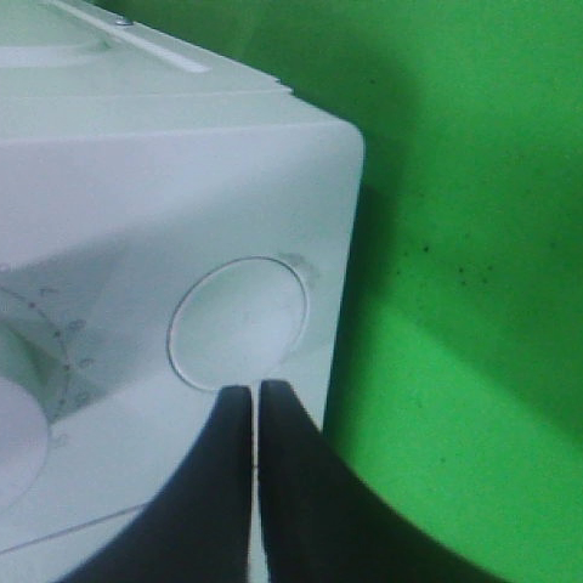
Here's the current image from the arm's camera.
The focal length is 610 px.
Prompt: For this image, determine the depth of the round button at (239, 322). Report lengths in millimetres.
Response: 134

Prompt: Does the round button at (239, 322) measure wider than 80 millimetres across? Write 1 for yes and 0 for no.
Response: 0

